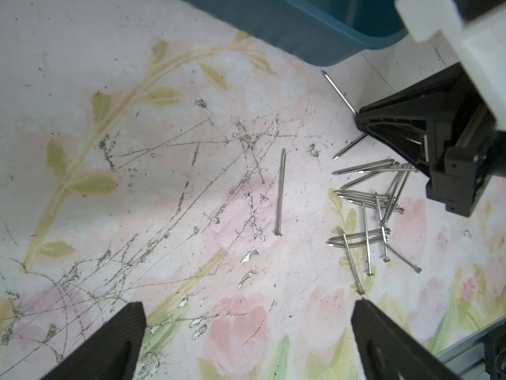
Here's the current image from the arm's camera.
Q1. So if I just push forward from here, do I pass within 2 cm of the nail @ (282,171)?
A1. no

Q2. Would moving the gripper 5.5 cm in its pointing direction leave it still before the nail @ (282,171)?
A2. yes

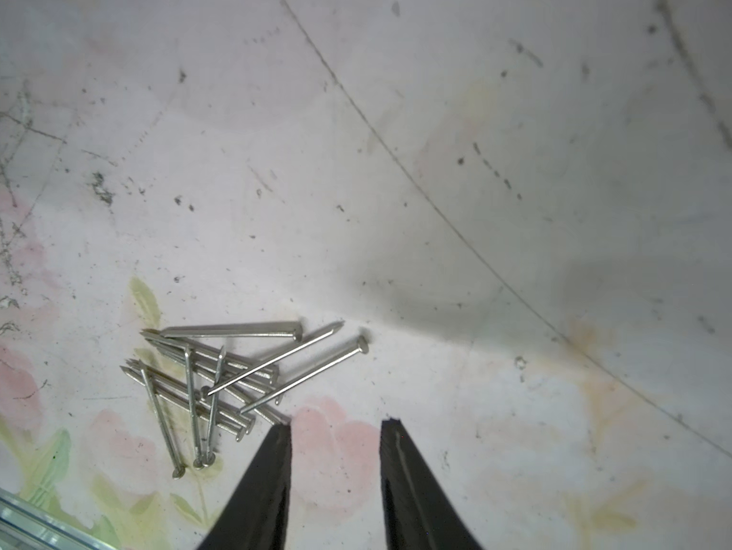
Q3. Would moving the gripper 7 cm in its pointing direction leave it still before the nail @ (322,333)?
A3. no

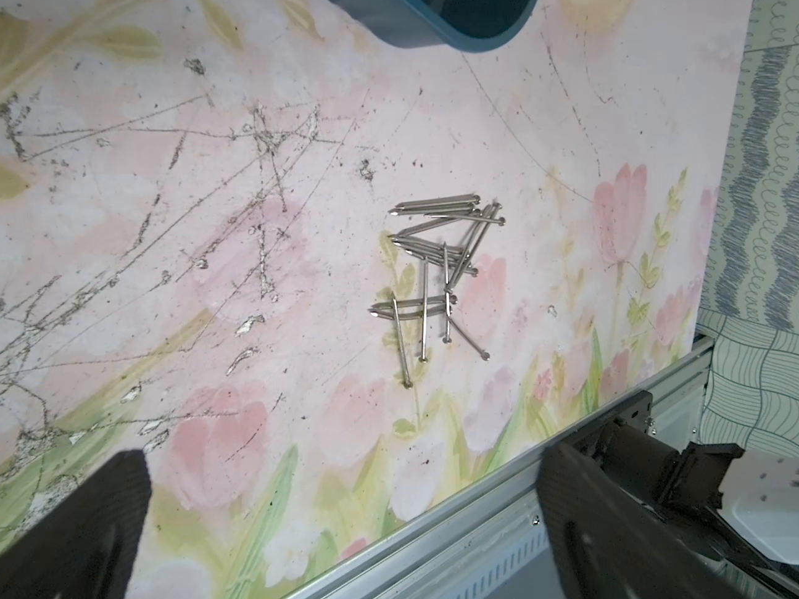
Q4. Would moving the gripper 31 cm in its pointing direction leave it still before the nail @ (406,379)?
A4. no

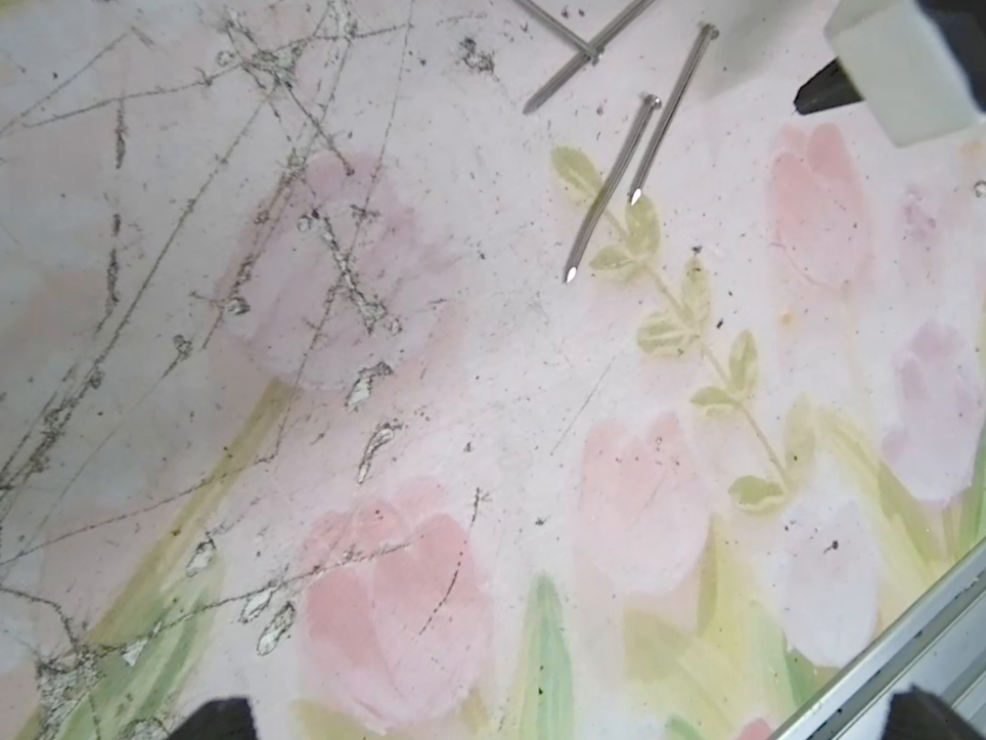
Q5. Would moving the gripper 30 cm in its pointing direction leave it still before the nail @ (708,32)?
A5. no

